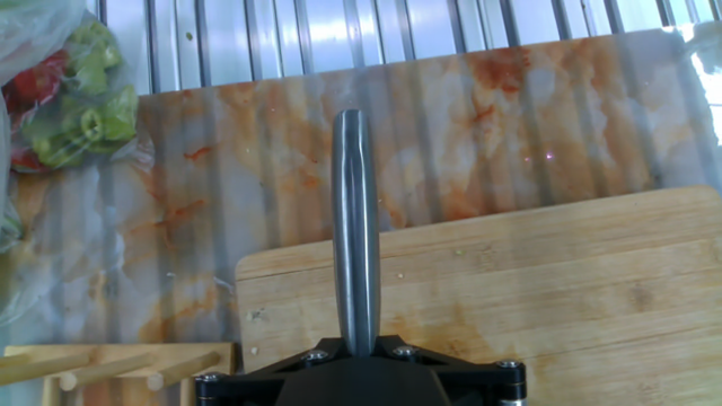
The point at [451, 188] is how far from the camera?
Around 37.6 centimeters.

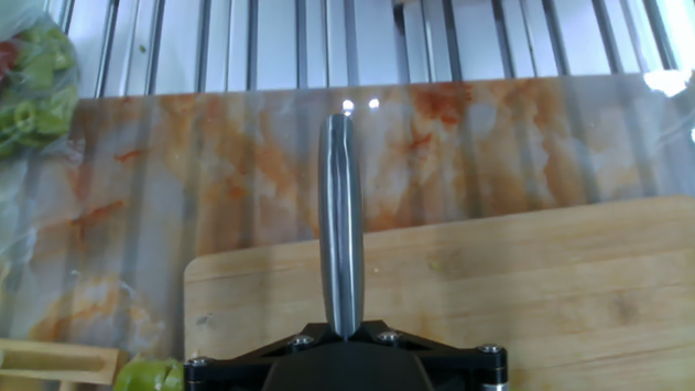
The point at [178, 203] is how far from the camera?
Around 36.1 centimeters.

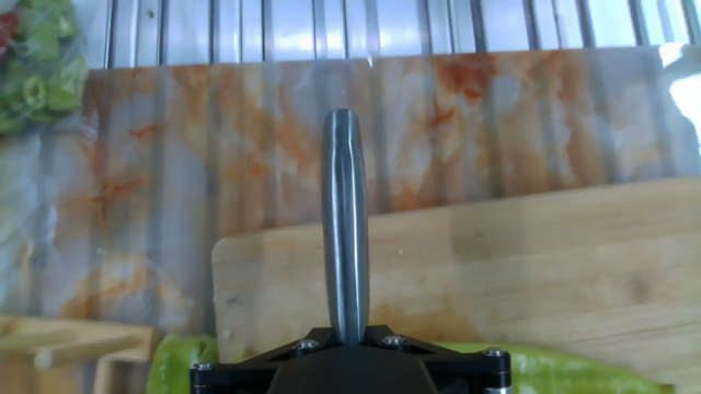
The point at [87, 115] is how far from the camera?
Around 36.5 centimeters.

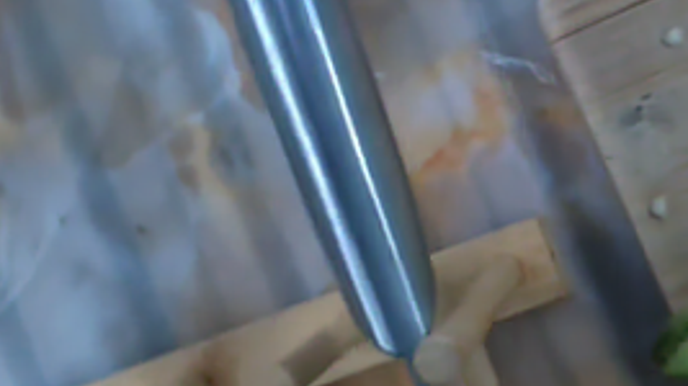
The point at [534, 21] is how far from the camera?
Around 30.1 centimeters.

